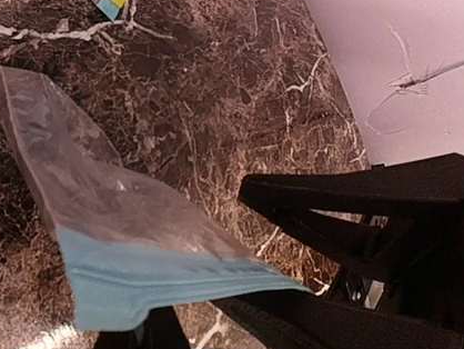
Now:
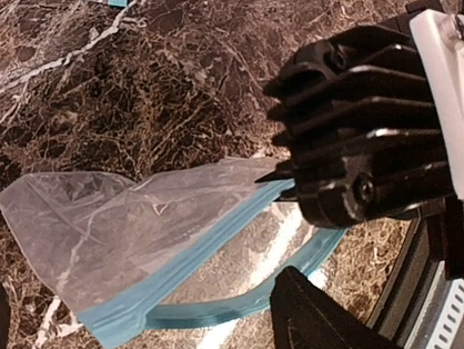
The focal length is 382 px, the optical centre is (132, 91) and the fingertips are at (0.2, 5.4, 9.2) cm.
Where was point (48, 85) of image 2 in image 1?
out of view
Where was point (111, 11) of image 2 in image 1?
[93, 16]
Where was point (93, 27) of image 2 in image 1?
[67, 19]
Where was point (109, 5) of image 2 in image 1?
[96, 7]
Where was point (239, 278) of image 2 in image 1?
out of view
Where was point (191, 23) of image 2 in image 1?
[163, 82]
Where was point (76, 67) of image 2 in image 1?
[25, 49]
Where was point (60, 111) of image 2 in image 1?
out of view
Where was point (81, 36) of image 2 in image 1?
[49, 19]
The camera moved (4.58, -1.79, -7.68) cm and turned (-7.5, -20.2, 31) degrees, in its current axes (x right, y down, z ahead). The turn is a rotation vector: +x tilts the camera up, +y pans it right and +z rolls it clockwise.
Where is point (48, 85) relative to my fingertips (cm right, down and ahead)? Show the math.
Same point in image 1: out of view, so can't triangulate
Depth by eye ~ 29.4 cm
Right of the camera = (x - centre x) * depth / focal length = (48 - 132) * 29.4 / 382 = -6.5 cm
Down from the camera = (y - centre y) * depth / focal length = (85 - 91) * 29.4 / 382 = -0.5 cm
Offset = (right, down, depth) - fingertips = (-6.5, -0.5, 29.4) - (0.2, 5.4, 9.2) = (-6.7, -5.9, 20.2) cm
Would the fingertips close on that exact spot? no
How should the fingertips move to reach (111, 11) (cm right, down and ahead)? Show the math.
Same point in image 1: (93, 16)
Lens distortion: small
With the camera's turn undone = (93, 16) rotated by (7.5, 20.2, -31) degrees = (175, -41)
Disparity in x = 175 - 111 = 64 px
Pixels from centre = 175 - 132 = 43 px
Depth = (focal length * move right - pixels from centre * move ahead) / disparity = (382 * 4.58 - 43 * (-7.68)) / 64 = (1749.56 - (-330.24)) / 64 = 2079.8 / 64 = 32.5 cm
Right of the camera = (x - centre x) * depth / focal length = (111 - 132) * 32.5 / 382 = -1.8 cm
Down from the camera = (y - centre y) * depth / focal length = (11 - 91) * 32.5 / 382 = -6.8 cm
Offset = (right, down, depth) - fingertips = (-1.8, -6.8, 32.5) - (0.2, 5.4, 9.2) = (-2.0, -12.2, 23.3) cm
Would the fingertips close on that exact spot? no
